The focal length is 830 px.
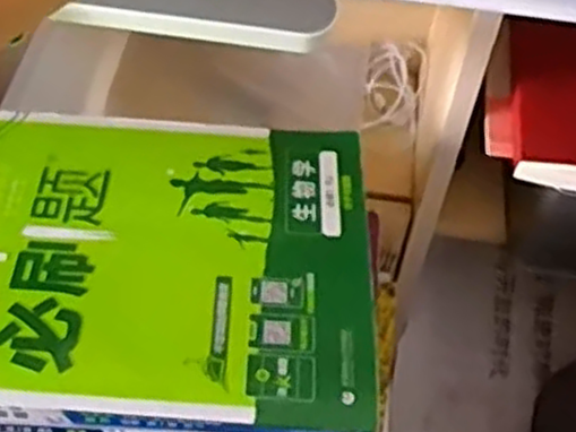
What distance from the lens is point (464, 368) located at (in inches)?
29.89

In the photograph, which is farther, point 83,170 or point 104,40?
point 104,40

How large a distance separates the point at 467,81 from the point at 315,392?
0.747ft

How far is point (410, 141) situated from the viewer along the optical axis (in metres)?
0.674

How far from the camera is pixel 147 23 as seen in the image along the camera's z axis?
0.468 m

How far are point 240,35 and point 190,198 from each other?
9.8cm

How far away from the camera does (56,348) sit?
1.363 ft

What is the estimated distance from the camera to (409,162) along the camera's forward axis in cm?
66.2

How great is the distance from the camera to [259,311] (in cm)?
44.1

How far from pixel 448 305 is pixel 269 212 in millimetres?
339

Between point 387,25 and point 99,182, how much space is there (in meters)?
0.312

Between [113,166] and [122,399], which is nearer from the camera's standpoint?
[122,399]

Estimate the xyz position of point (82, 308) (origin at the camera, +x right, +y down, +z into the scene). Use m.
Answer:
(-0.109, 0.049, 0.434)

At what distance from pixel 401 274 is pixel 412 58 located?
184mm

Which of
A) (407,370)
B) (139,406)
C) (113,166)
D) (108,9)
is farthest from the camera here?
(407,370)

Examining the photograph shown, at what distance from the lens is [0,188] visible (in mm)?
482

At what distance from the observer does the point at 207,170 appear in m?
0.508

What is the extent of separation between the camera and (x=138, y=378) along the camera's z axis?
16.19 inches

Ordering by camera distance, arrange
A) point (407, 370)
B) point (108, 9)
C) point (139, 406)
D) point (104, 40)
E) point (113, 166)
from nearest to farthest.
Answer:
point (139, 406)
point (108, 9)
point (113, 166)
point (104, 40)
point (407, 370)

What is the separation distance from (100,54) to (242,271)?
0.281 meters

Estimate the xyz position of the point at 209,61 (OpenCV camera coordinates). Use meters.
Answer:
(-0.064, -0.126, 0.680)

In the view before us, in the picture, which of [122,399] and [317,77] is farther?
[317,77]

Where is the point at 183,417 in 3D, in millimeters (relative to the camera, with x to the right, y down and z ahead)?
(-51, 100, 408)
